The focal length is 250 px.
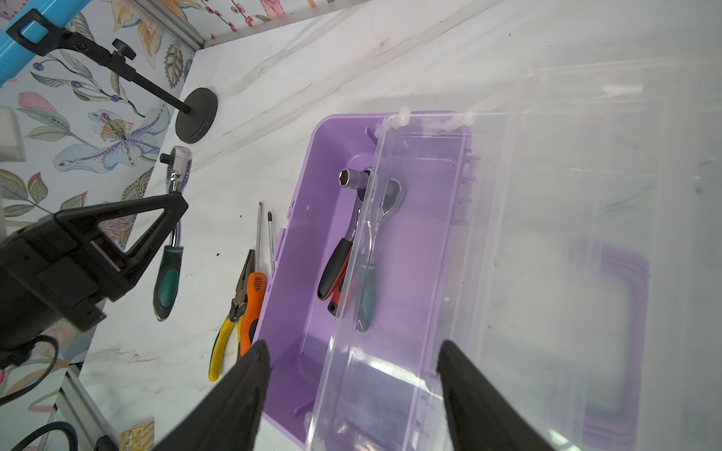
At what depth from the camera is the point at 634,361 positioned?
174 millimetres

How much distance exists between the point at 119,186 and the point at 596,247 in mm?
808

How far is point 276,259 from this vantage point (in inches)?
9.88

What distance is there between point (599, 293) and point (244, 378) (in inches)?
9.73

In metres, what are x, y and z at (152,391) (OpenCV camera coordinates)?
(-0.308, 0.260, 0.392)

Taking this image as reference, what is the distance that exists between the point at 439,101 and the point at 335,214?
172mm

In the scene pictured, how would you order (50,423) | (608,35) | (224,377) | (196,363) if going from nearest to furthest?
(224,377), (608,35), (196,363), (50,423)

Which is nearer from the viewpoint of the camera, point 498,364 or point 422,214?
point 498,364

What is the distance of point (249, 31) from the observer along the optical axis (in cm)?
55.7

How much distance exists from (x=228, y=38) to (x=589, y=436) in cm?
81.3

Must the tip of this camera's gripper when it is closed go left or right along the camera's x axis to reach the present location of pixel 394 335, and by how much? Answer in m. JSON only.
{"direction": "right", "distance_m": 0.044}

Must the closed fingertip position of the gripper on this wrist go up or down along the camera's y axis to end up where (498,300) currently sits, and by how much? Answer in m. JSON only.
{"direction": "down", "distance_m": 0.020}

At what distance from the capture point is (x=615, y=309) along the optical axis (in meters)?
0.184

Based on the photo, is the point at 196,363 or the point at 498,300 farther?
the point at 196,363

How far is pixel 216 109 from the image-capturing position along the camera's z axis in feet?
1.641

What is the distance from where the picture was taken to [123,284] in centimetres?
18.7

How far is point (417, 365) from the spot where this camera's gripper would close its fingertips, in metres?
0.173

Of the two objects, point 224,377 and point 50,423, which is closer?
point 224,377

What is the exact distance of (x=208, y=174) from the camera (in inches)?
18.16

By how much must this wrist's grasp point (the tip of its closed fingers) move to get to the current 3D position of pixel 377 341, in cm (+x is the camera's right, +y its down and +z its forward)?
(2.8, 7.1, 16.1)

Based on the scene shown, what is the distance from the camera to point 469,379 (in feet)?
0.238

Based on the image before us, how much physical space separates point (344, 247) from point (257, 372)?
0.655 ft

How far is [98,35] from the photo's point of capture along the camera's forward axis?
0.503 meters

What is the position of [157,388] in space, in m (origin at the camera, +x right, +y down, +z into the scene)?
(-0.298, 0.253, 0.388)

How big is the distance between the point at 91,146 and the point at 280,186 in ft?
1.529

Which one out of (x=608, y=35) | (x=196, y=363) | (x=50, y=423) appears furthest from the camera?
(x=50, y=423)

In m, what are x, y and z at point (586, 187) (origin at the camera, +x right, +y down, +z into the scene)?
(0.195, -0.020, 0.208)
